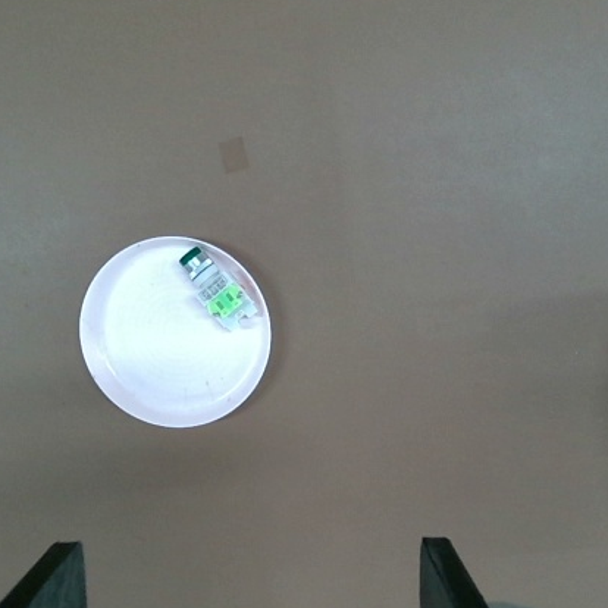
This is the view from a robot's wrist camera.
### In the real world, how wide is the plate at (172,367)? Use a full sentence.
The real width of the plate at (172,367) is roughly 18.5 centimeters.

